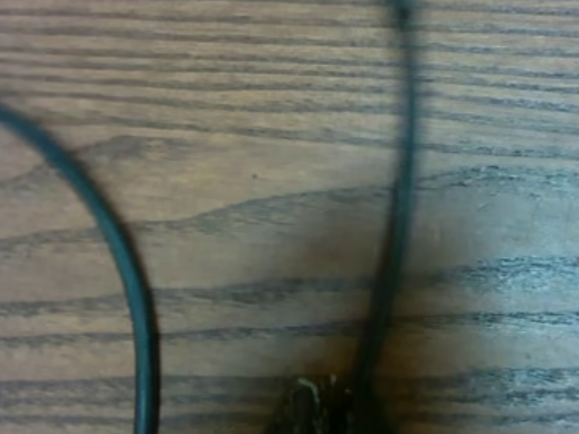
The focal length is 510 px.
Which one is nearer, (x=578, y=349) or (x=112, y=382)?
(x=578, y=349)

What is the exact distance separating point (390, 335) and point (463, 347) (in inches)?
0.57

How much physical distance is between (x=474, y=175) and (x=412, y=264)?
0.074 feet

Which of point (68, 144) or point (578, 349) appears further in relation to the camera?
point (68, 144)

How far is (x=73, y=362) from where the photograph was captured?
11.6cm

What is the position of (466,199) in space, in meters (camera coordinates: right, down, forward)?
(0.037, -0.004, 0.102)

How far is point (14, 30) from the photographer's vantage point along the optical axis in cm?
13.7

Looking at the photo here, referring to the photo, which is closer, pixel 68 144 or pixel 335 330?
pixel 335 330

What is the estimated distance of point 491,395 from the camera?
0.094 meters

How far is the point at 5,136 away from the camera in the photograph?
0.131 meters

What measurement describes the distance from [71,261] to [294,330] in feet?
0.176

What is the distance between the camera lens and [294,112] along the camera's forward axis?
0.115m

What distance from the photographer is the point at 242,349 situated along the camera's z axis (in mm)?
108

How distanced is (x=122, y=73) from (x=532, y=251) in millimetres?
102

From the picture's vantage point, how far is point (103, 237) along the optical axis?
0.120 m

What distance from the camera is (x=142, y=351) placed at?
0.367ft

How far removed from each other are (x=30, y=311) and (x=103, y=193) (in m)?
0.031

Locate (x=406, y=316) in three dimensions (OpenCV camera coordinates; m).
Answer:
(0.024, 0.020, 0.101)

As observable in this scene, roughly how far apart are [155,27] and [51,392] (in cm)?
8.6

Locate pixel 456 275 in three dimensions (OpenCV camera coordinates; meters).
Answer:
(0.034, 0.012, 0.100)

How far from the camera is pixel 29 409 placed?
0.116 metres
